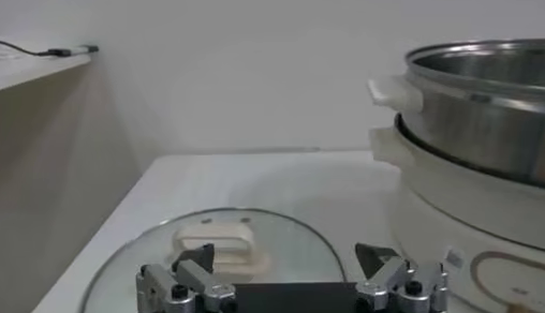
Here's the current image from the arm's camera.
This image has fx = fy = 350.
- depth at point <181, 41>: 64.2 cm
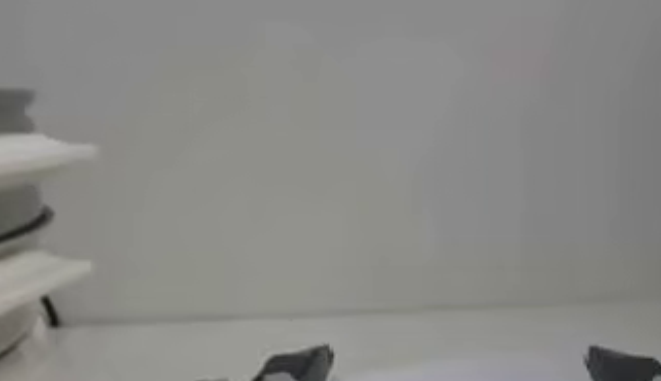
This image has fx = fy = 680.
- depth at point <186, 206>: 66.0 cm
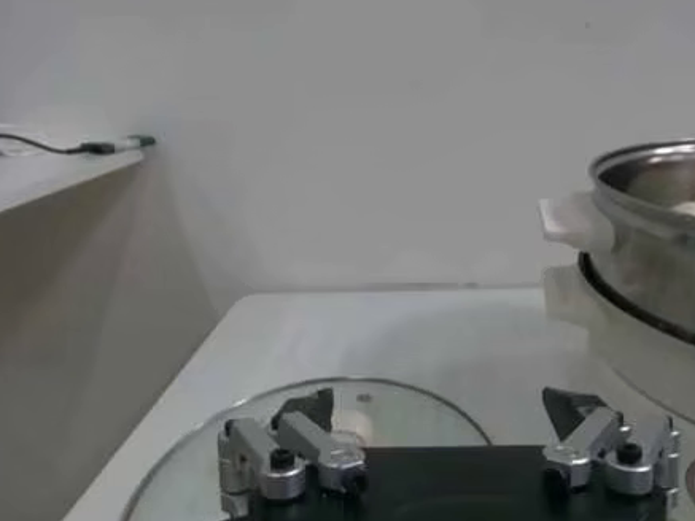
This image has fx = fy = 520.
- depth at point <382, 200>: 68.2 cm
